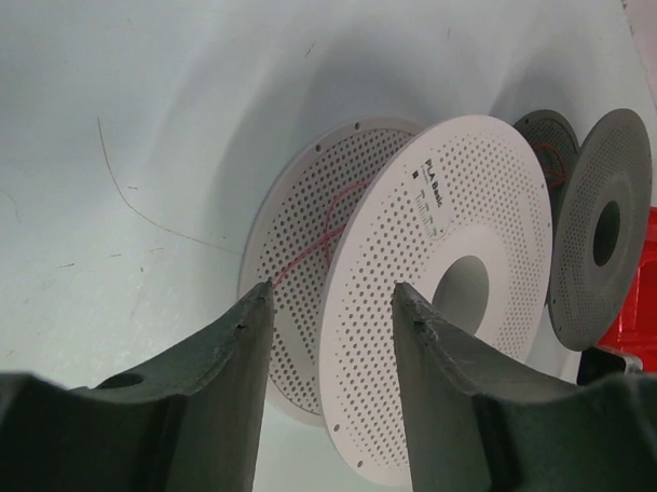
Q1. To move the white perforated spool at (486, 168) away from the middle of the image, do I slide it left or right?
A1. right

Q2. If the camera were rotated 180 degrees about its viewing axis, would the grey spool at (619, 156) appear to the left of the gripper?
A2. yes

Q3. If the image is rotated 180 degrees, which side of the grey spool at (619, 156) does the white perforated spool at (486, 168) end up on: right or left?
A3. right

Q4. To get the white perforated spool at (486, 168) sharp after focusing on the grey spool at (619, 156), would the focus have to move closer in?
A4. yes

